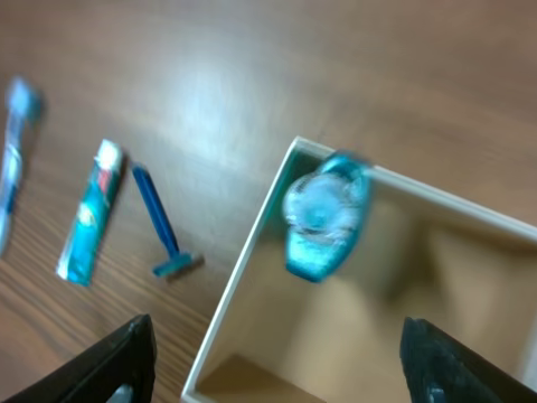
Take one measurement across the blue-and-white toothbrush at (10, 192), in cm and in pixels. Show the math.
Real size ≈ 19.4 cm
Opposite edges: (2, 253), (26, 82)
Size in pixels = √((26 - 2)² + (253 - 82)²) = 173 px
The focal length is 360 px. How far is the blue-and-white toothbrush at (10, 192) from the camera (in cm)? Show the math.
Distance from the camera = focal length × real size / size in pixels = 360 × 19.4 / 173 = 40.4 cm
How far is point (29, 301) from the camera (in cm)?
37.6
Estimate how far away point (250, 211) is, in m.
0.348
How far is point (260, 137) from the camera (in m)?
0.356
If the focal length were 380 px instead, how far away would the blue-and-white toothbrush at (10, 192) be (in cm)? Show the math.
Distance from the camera = focal length × real size / size in pixels = 380 × 19.4 / 173 = 42.6 cm
